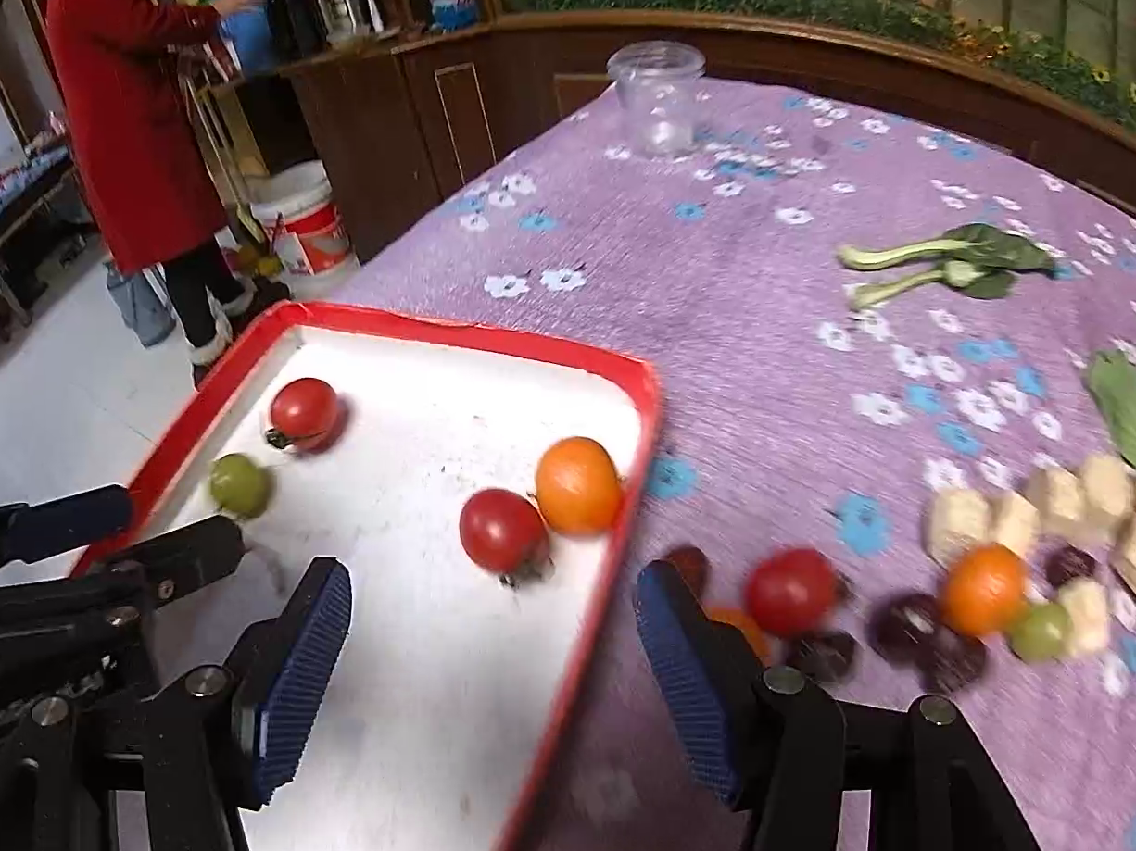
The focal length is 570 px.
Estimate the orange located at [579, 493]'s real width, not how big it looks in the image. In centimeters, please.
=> approx. 3 centimeters
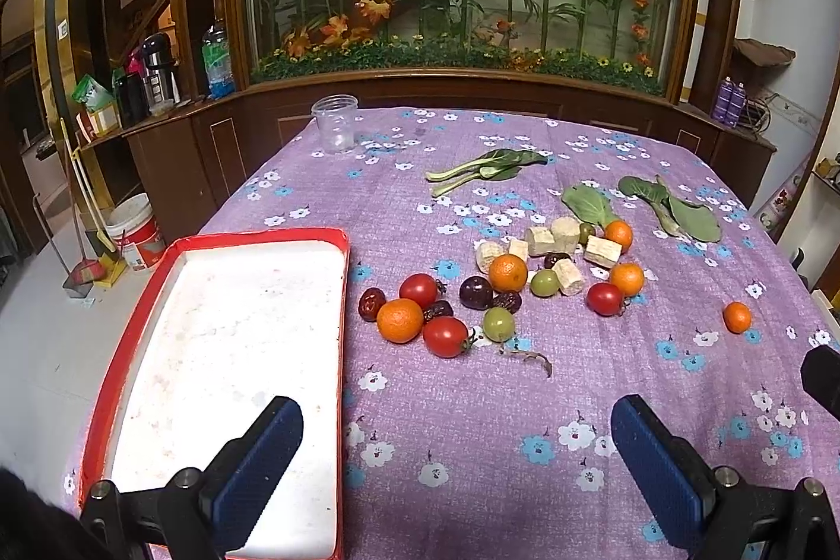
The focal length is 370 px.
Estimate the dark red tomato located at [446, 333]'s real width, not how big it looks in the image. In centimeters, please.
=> approx. 3 centimeters
